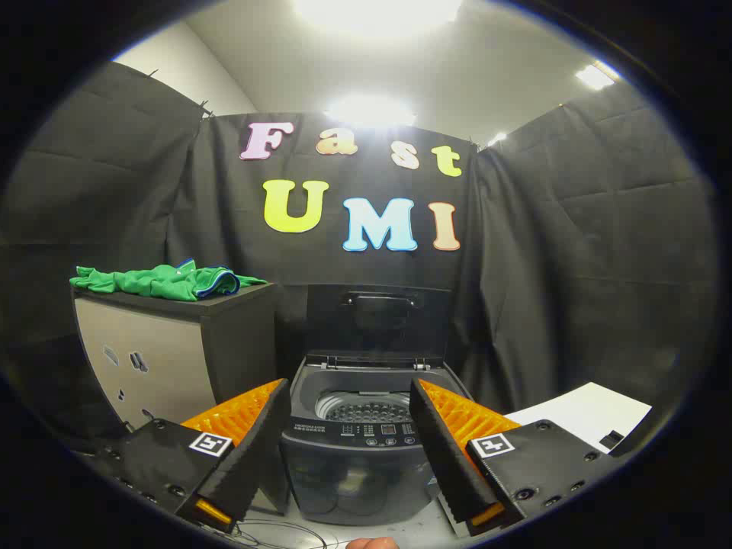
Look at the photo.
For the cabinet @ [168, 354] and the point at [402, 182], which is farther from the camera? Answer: the point at [402, 182]
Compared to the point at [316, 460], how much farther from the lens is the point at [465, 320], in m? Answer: approx. 0.96 m
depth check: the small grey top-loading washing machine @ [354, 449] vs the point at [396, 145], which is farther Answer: the point at [396, 145]
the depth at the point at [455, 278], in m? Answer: approx. 1.25 m
